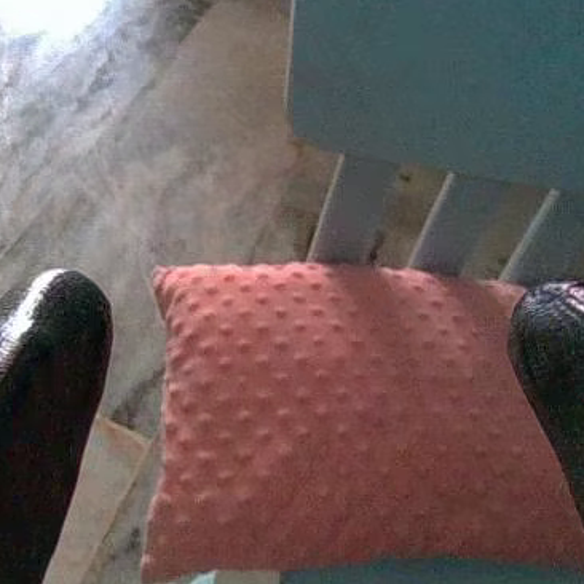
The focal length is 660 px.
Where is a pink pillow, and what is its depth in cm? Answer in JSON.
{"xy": [348, 417], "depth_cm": 46.1}
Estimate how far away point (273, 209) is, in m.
1.027
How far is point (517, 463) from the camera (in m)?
0.463
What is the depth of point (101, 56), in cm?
115.3
